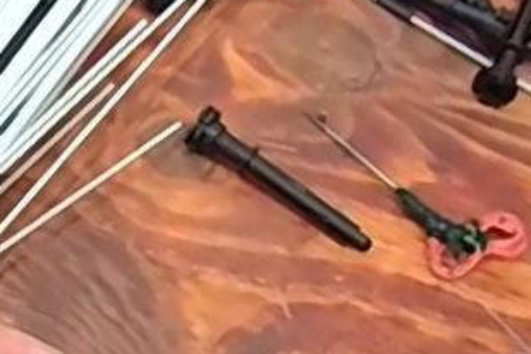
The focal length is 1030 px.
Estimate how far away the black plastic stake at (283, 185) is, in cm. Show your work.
Endpoints: (197, 117), (364, 252)
Actual size ≈ 9.4 cm
Apparent size = √((364 − 197)² + (252 − 117)²) = 215 px
Depth = focal length × actual size ÷ apparent size = 1030 × 9.4 ÷ 215 = 45.0 cm
